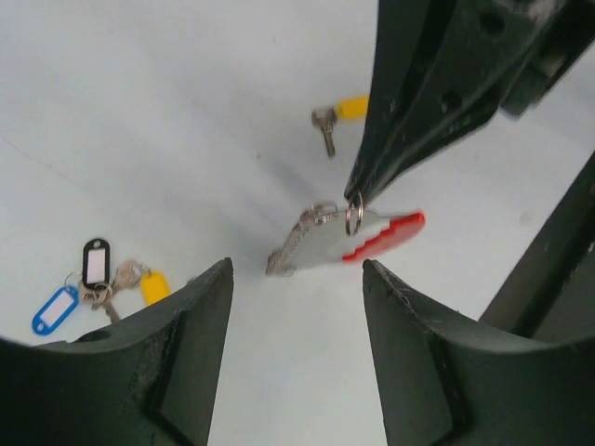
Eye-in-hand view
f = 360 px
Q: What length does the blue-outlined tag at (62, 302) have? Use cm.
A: 4.8
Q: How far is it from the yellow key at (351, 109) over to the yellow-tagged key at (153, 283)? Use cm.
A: 24.6
